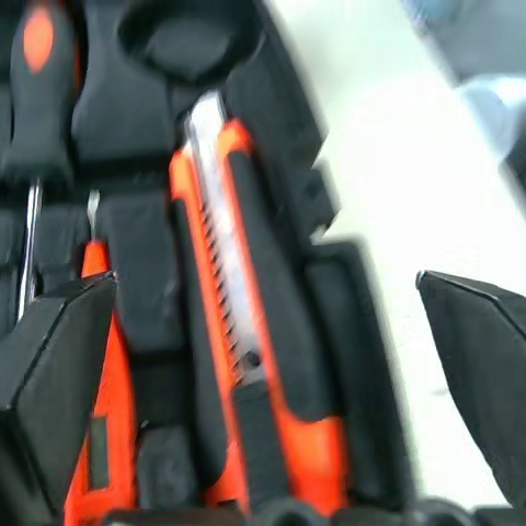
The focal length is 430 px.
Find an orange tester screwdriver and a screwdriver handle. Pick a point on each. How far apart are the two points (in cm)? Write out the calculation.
Orange tester screwdriver: pixel (104, 484), depth: about 10.4 cm
Screwdriver handle: pixel (43, 55), depth: about 16.1 cm
Offset across the image: about 13.9 cm
Depth offset = 16.1 - 10.4 = 5.7 cm
Distance = sqrt(offset across the image^2 + depth offset^2) = sqrt(13.9^2 + 5.7^2) = 15.0 cm
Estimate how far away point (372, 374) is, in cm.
10.9
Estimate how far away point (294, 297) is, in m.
0.120
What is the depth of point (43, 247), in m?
0.130
